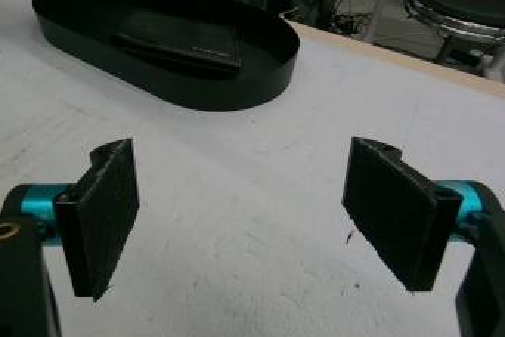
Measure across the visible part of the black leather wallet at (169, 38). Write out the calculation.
Physical size: about 10.7 cm
Endpoints: (118, 29), (238, 52)
Size in the image = sqrt((238 - 118)^2 + (52 - 29)^2) = 122 px
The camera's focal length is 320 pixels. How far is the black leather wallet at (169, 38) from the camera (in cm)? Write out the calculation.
Distance from the camera = focal length * physical size / size in the image = 320 * 10.7 / 122 = 28.1 cm
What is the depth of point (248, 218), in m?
0.197
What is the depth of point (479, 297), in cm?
6.7
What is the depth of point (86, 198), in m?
0.077
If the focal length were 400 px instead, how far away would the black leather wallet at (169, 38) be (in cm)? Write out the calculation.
Distance from the camera = focal length * physical size / size in the image = 400 * 10.7 / 122 = 35.1 cm
